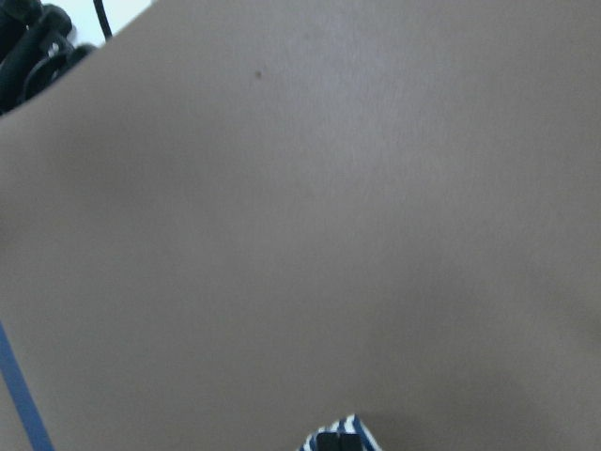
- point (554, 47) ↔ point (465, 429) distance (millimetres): 167
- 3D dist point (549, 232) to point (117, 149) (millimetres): 211
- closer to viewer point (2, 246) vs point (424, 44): point (424, 44)
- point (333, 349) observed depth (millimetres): 187
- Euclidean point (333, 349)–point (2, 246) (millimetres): 188
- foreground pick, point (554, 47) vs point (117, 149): point (554, 47)
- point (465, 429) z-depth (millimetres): 170
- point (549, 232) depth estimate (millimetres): 177
